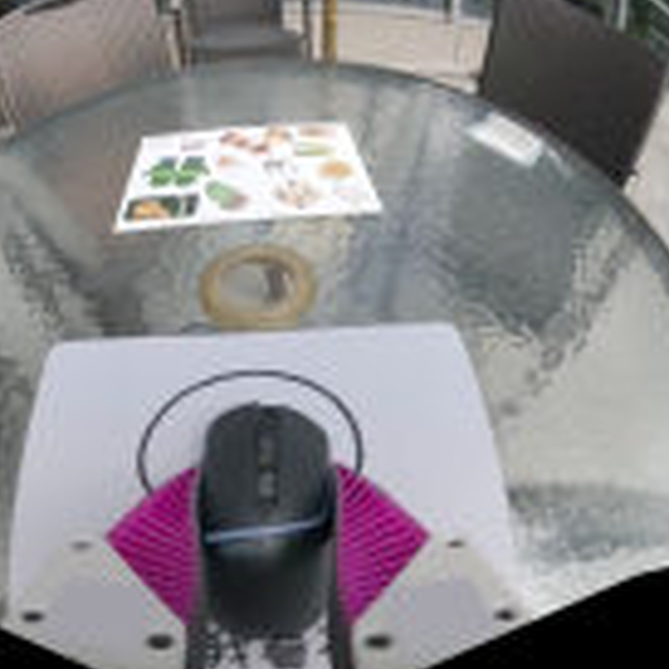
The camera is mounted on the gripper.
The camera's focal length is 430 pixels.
(1) Is point (41, 607) less than 0.03m from the camera? Write 1 for yes and 0 for no.
Solution: 0
(2) Point (441, 21) and point (319, 222): distance (metres)?
Solution: 2.860m.
(3) From the camera's point of view, is point (319, 222) more than 0.2m away? Write 1 for yes and 0 for no.
Solution: 1
(4) Camera-to-point (402, 407) range (metres)?
Solution: 0.239m.
